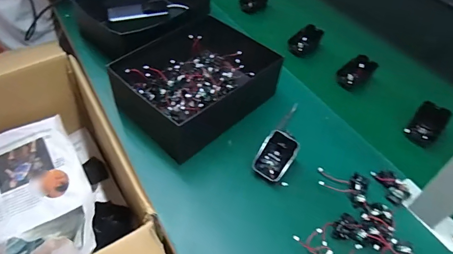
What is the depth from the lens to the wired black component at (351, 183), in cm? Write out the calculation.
Opposite edges: (317, 171), (369, 180)
True size across the line of sight ≈ 7.6 cm
Size in the image = √((369 - 317)² + (180 - 171)²) = 53 px
Focal length ≈ 350 px
Depth = focal length · true size / size in the image = 350 · 7.6 / 53 = 50.2 cm
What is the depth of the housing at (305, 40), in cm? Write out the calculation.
Opposite edges: (291, 53), (321, 29)
True size across the line of sight ≈ 8.0 cm
Size in the image = √((321 - 291)² + (53 - 29)²) = 38 px
Depth = focal length · true size / size in the image = 350 · 8.0 / 38 = 73.7 cm
